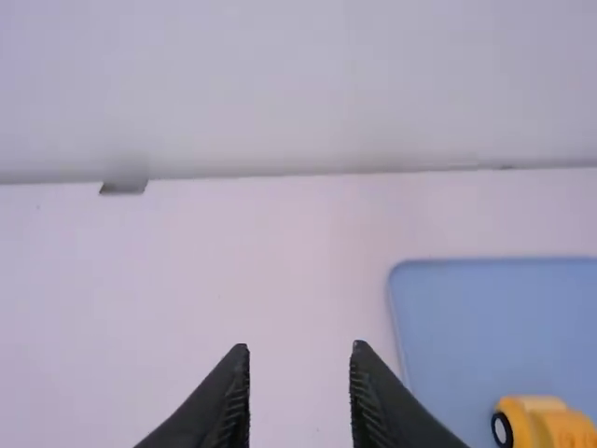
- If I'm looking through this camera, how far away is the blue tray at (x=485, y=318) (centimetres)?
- approximately 37.7 centimetres
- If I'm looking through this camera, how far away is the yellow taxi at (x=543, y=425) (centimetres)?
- approximately 26.3 centimetres
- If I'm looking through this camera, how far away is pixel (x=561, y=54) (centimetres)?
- approximately 44.9 centimetres
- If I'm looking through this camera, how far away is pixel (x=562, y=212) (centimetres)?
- approximately 48.7 centimetres
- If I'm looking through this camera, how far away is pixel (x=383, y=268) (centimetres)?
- approximately 42.7 centimetres
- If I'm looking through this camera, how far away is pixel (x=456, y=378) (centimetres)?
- approximately 33.7 centimetres
